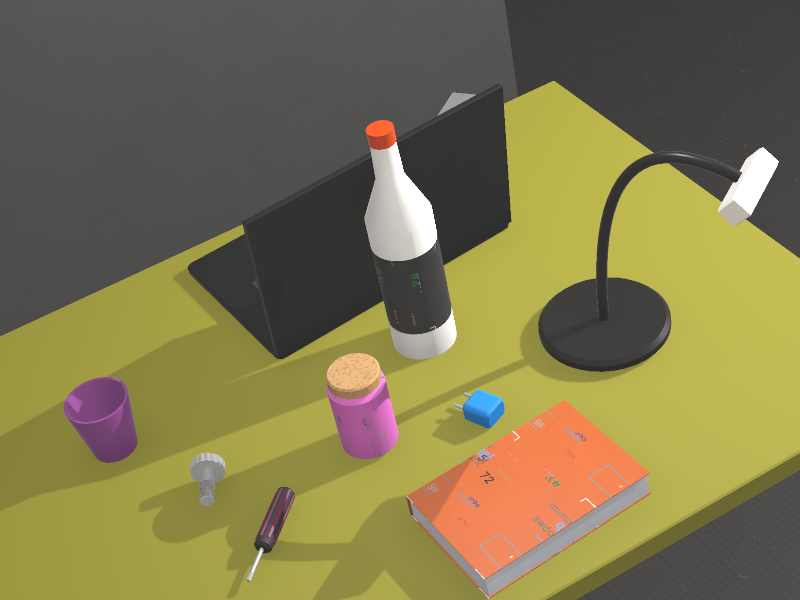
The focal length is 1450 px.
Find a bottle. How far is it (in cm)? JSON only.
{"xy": [407, 254], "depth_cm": 159.2}
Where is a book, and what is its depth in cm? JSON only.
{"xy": [528, 497], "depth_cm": 146.6}
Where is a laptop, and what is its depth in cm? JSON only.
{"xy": [331, 238], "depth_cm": 166.4}
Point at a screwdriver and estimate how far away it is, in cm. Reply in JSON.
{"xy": [272, 524], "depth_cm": 151.2}
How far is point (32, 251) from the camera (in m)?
1.982
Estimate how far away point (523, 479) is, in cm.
148.5
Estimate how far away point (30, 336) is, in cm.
185.3
